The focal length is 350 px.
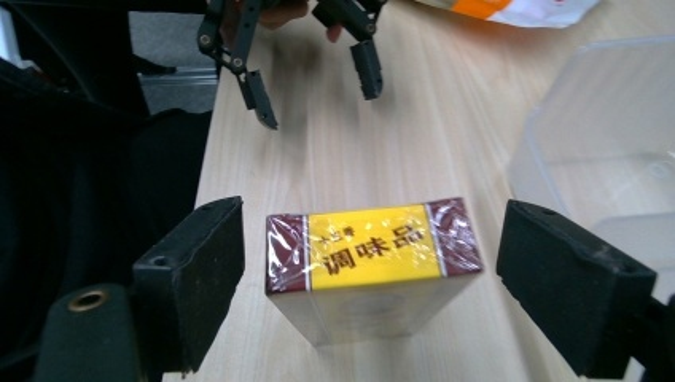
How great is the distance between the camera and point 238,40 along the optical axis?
0.21 meters

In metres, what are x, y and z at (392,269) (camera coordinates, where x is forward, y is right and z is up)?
(0.094, 0.015, -0.021)

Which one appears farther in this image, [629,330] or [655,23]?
[655,23]

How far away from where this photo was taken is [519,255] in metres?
0.09

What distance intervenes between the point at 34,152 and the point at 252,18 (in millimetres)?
219

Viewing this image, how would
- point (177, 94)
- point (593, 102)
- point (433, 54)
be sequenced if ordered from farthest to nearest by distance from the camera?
1. point (177, 94)
2. point (433, 54)
3. point (593, 102)

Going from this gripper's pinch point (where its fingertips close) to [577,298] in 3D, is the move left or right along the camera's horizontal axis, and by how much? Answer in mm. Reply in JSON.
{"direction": "right", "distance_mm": 41}

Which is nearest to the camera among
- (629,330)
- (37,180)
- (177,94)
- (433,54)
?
(629,330)

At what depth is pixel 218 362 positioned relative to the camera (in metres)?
0.19

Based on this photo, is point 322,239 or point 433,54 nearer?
point 322,239

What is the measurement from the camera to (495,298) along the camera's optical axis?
204 mm

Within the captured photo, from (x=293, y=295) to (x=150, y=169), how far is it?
0.972 feet

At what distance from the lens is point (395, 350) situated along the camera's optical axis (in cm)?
19.0

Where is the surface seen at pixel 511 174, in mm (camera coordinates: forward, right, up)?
(237, 120, 12)

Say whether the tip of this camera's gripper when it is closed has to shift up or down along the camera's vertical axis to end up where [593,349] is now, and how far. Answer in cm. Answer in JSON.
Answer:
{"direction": "down", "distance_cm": 2.5}

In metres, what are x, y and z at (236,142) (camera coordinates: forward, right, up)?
(0.269, -0.078, 0.038)

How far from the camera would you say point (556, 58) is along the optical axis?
31.4cm

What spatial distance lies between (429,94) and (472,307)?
17.5 cm

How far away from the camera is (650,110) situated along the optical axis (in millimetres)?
223

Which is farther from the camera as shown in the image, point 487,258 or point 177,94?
point 177,94

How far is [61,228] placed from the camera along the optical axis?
0.855ft

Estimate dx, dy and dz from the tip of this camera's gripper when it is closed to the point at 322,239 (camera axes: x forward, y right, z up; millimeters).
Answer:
(-13, -13, -7)

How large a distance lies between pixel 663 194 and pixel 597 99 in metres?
0.09

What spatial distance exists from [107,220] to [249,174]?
139 millimetres

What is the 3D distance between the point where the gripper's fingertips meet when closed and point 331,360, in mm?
115

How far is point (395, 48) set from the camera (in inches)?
12.76

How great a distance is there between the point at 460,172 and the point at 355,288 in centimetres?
18.1
